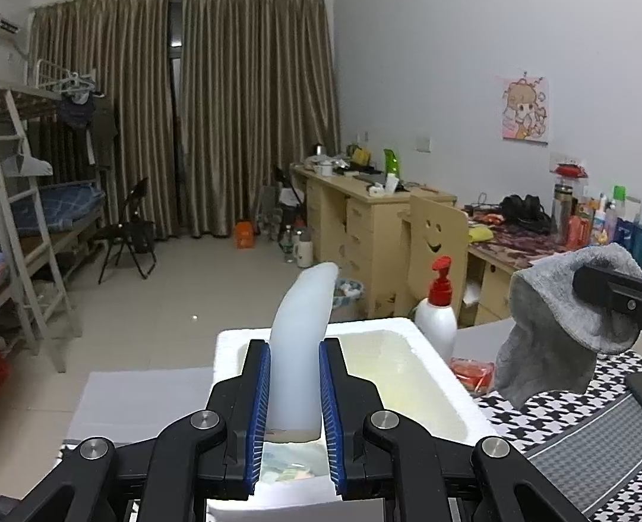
(1) 20 cm — is the houndstooth tablecloth at (x=575, y=424) closer than that to the camera?
[a] Yes
[b] No
Solution: [b]
(2) 20 cm — is the red-capped pump bottle at (x=436, y=305) closer than that to the camera?
[a] Yes
[b] No
Solution: [b]
(3) 230 cm — is the spot at pixel (x=183, y=224) closer than that to the camera?
[a] Yes
[b] No
Solution: [b]
(4) 50 cm — is the white foam box at (x=415, y=379) closer than that to the camera?
[a] No
[b] Yes
Solution: [b]
